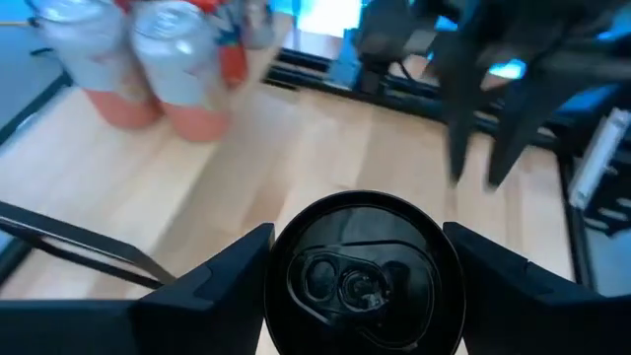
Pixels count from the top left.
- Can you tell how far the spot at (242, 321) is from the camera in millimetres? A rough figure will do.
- 79 mm
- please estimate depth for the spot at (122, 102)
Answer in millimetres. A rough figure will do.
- 312 mm
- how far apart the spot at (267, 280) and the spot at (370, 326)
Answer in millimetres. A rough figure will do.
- 29 mm
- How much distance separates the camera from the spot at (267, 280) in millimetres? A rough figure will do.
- 87 mm
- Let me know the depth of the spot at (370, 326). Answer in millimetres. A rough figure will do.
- 81 mm
